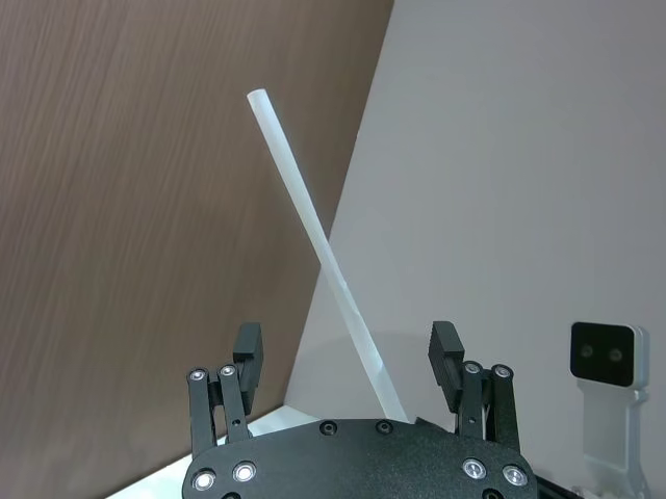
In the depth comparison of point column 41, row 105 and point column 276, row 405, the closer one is point column 41, row 105.
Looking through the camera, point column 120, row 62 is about 0.356 m away.
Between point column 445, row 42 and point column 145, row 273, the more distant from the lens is point column 445, row 42.
